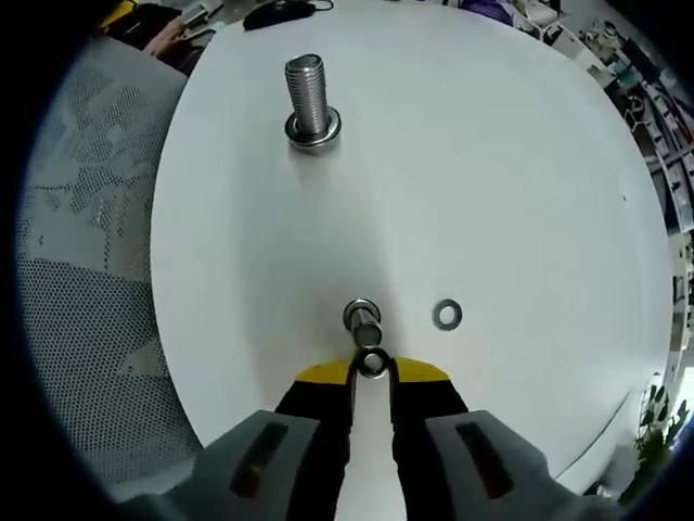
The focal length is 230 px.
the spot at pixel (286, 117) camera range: 15 centimeters.
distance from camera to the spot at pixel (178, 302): 12 centimeters.
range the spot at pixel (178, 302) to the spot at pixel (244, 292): 6 centimeters.
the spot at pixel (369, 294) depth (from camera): 13 centimeters.
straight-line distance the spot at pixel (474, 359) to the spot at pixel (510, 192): 13 centimeters.
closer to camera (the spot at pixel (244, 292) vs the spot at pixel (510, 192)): The spot at pixel (244, 292).
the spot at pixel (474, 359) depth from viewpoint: 13 centimeters.
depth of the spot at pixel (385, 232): 14 centimeters.
